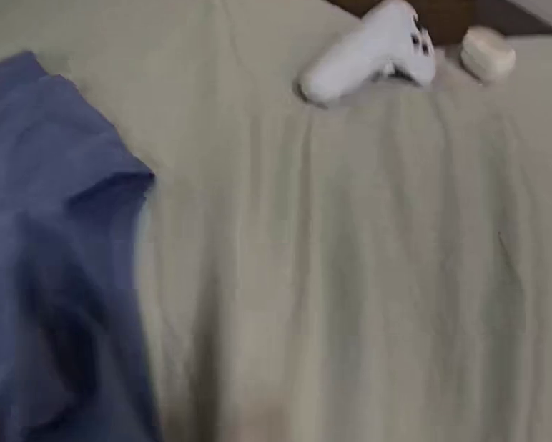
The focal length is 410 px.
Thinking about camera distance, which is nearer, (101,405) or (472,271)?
(101,405)

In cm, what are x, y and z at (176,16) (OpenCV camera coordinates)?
(-8.4, -21.1, 37.9)

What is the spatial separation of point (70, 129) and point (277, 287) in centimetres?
18.7

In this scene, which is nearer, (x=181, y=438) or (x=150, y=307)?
(x=181, y=438)

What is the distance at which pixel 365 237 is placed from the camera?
0.716ft

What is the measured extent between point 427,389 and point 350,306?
0.175ft

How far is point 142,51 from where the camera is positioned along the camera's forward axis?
336 millimetres

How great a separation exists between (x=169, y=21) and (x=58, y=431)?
372 mm

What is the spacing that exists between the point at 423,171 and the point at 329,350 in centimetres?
13.1

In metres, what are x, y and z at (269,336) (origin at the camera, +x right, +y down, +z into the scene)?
(-0.001, 0.052, 0.182)

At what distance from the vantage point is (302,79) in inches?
11.54

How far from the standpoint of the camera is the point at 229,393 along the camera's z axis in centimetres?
16.5

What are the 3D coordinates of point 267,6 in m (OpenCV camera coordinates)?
(0.006, -0.217, 0.388)

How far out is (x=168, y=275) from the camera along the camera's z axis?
0.199 meters

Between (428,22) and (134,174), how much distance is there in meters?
0.342

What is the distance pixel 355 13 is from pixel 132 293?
1.142ft

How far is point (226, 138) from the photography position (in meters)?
0.262

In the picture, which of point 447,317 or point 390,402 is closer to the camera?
point 390,402

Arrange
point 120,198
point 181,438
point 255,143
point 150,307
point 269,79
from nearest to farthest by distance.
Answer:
point 181,438, point 150,307, point 120,198, point 255,143, point 269,79

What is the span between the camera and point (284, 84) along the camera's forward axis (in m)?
0.300

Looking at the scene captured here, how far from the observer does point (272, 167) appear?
247 millimetres

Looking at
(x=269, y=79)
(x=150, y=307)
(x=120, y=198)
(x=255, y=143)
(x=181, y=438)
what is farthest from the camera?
(x=269, y=79)

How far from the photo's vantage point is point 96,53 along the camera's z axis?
33.8 centimetres
